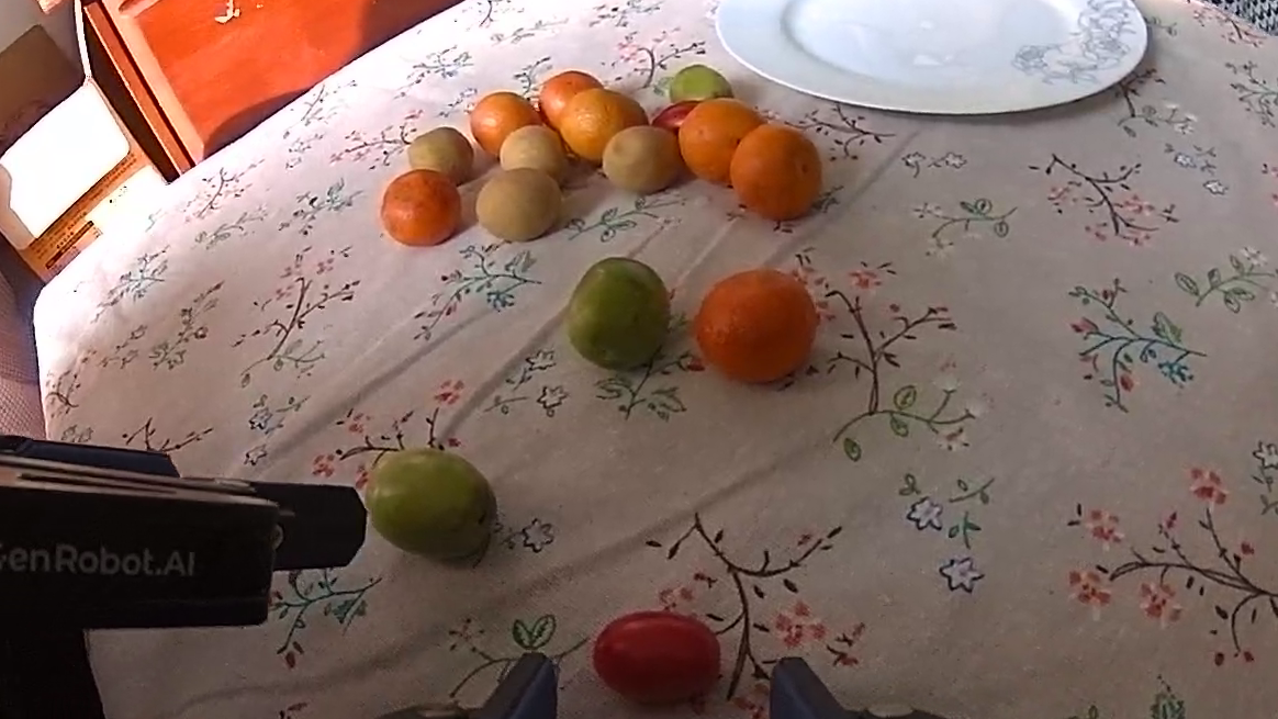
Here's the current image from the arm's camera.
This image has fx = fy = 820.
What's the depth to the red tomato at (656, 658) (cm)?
16.9
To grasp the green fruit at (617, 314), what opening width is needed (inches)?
1.2
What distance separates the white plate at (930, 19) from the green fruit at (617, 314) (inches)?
9.8
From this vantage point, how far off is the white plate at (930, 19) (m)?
0.331
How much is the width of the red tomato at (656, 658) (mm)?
28
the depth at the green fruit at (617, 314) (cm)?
22.4
